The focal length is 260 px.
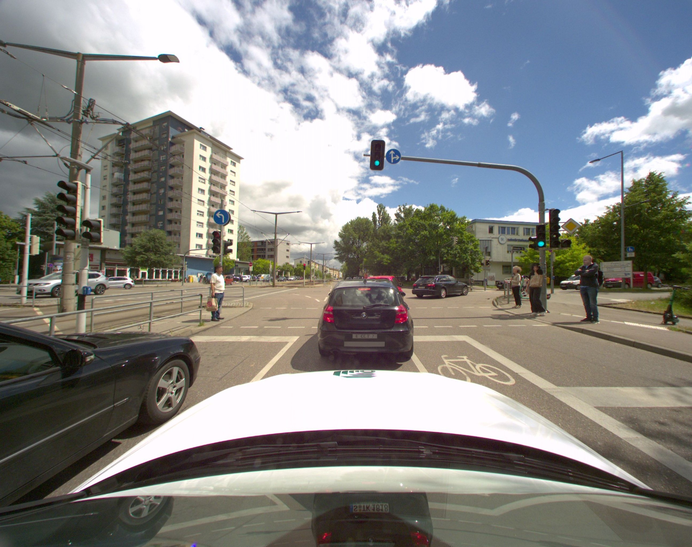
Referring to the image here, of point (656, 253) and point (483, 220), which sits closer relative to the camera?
point (656, 253)

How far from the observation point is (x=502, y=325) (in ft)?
23.8

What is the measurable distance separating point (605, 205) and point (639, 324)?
18.9m

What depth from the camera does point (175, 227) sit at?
62183 millimetres

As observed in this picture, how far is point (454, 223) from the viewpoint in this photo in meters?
37.2

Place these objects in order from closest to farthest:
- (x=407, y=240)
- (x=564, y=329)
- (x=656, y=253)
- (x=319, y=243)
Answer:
(x=564, y=329) < (x=656, y=253) < (x=407, y=240) < (x=319, y=243)

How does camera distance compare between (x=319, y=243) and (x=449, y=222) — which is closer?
(x=449, y=222)

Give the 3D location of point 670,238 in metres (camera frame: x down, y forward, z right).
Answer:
(-2.35, 18.48, 22.82)

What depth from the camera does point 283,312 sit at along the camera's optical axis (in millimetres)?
10218

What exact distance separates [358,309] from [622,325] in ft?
25.9

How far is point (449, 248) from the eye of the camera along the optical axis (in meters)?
34.1

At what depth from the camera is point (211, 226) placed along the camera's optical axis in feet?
222

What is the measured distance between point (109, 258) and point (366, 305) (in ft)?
194

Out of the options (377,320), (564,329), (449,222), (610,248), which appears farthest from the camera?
(449,222)

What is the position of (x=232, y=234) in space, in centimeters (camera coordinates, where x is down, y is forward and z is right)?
(-1046, 7347, -3343)

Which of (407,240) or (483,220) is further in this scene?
(483,220)

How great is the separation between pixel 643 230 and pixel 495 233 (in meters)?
23.3

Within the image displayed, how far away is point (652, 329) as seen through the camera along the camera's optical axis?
263 inches

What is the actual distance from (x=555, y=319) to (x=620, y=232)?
18361mm

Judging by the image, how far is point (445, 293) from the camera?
53.3 ft

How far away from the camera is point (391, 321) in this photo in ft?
13.8

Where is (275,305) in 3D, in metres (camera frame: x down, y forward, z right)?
(1.61, 12.74, -3.73)

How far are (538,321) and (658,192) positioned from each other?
20.5m
